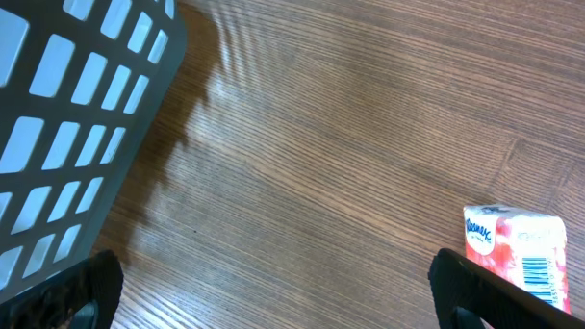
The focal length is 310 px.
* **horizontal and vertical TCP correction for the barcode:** right by 135 millimetres and down by 57 millimetres
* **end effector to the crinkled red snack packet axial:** 57 millimetres
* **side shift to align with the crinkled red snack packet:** right by 126 millimetres
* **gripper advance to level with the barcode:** 43 millimetres
